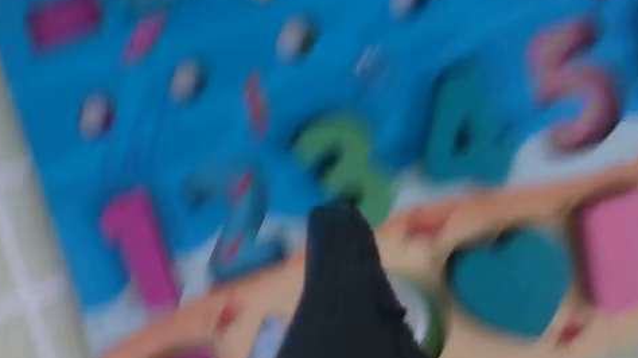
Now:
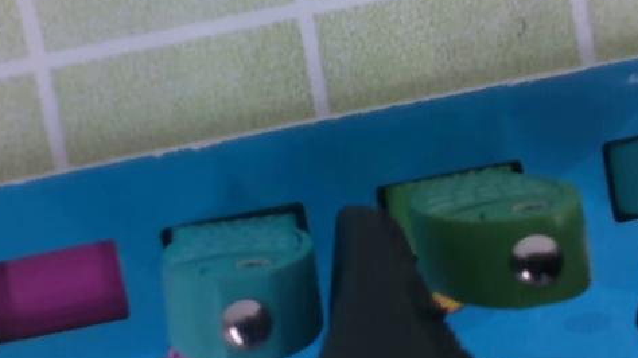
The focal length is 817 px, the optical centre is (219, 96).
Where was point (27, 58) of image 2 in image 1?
out of view
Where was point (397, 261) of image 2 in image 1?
on the gripper
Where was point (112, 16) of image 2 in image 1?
out of view
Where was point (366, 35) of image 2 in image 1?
out of view
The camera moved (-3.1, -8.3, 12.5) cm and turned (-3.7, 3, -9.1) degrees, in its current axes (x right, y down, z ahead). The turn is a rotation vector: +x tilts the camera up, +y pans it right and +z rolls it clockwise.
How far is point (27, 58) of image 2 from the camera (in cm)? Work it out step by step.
Same point in image 1: out of view, so can't triangulate
Depth by eye: about 15.1 cm
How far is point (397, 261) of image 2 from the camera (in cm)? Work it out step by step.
Same point in image 1: it moves with the camera, so can't triangulate
Depth by eye: about 9.3 cm
